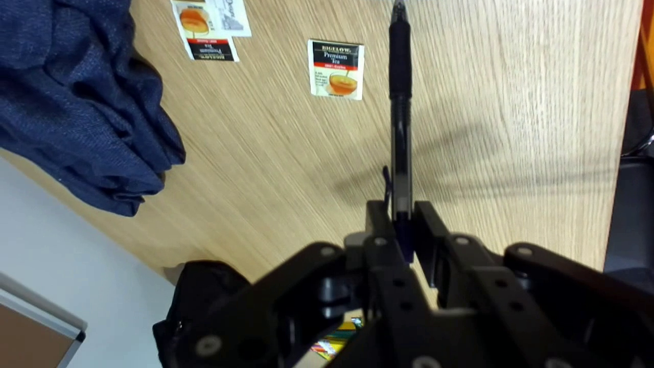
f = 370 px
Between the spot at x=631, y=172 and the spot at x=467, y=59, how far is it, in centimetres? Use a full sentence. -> A straight line from the spot at x=467, y=59 to the spot at x=631, y=172 would be 56.0 cm long.
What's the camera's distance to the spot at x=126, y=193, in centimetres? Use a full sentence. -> From where the picture was taken, the spot at x=126, y=193 is about 57.3 cm away.
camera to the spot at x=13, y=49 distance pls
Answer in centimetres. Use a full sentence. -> Looking through the camera, the spot at x=13, y=49 is about 32.5 cm away.
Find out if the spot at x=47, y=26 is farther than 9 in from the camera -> Yes.
